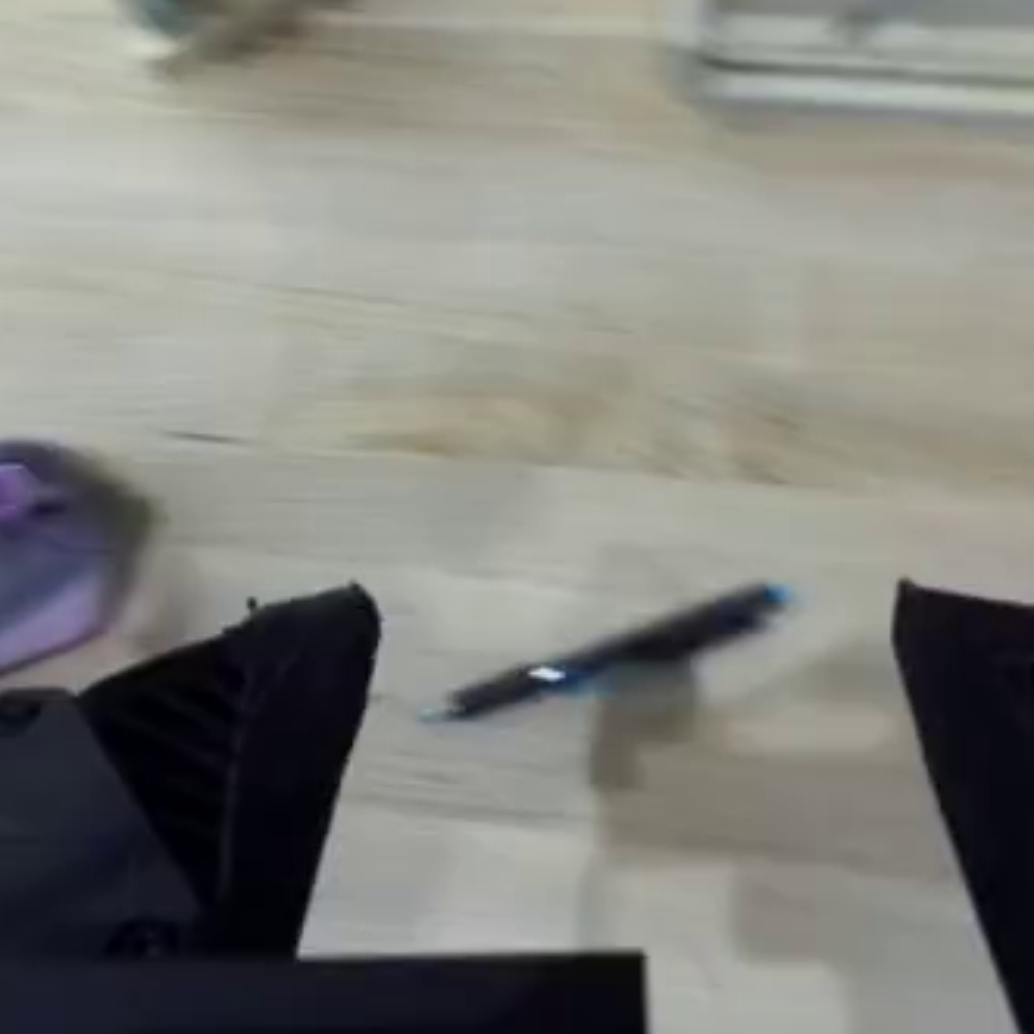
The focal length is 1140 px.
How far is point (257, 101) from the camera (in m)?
0.481
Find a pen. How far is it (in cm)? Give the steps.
Pixel: (723, 620)
Endpoints: (434, 721), (788, 596)
Apparent span = √((788 − 434)² + (721 − 596)²) = 375 px
Real span ≈ 14.1 cm
Distance from the camera = focal length × real span ÷ apparent span = 1140 × 14.1 ÷ 375 = 42.9 cm
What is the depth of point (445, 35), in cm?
47.8
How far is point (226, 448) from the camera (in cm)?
45.8
